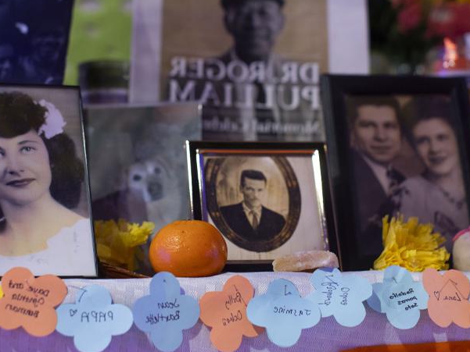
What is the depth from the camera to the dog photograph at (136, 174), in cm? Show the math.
Edges: (155, 104), (155, 231)
Physical size parallel to the image plane ≈ 16.8 cm
Size in pixels = 231 - 104 = 127 px
Focal length ≈ 680 px
Depth = focal length * physical size / size in pixels = 680 * 16.8 / 127 = 90.0 cm
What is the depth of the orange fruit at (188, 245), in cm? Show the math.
Edges: (148, 249), (227, 249)
Physical size parallel to the image plane ≈ 7.8 cm
Size in pixels = 227 - 148 = 79 px
Depth = focal length * physical size / size in pixels = 680 * 7.8 / 79 = 67.1 cm
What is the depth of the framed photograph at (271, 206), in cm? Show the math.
Edges: (190, 206), (332, 206)
Physical size parallel to the image plane ≈ 16.5 cm
Size in pixels = 332 - 190 = 142 px
Depth = focal length * physical size / size in pixels = 680 * 16.5 / 142 = 79.0 cm
